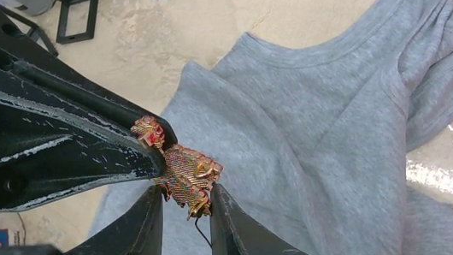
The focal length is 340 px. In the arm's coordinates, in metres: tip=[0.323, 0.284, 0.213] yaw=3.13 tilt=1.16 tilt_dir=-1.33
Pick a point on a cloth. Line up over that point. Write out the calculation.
Cloth: at (309, 128)
Spot straight below the gripper: (291, 210)
Offset right in the image ≈ 0.021 m
Offset up in the image ≈ 0.075 m
Image right, in the arm's axes = (cos(yaw), sin(yaw)) = (cos(3.13), sin(3.13)) = (-1.000, 0.012)
Image up, in the arm's axes = (-sin(yaw), cos(yaw)) = (-0.012, -1.000)
Move = offset right × image right + offset up × image up = 0.021 × (-1.000, 0.012) + 0.075 × (-0.012, -1.000) = (-0.022, -0.075) m
Goal = tip + move = (0.323, 0.284) + (-0.022, -0.075) = (0.301, 0.209) m
Length of the move = √((-0.022)² + (-0.075)²) = 0.078 m
Already lined up (within 0.02 m)? 0.078 ≥ 0.02, so no
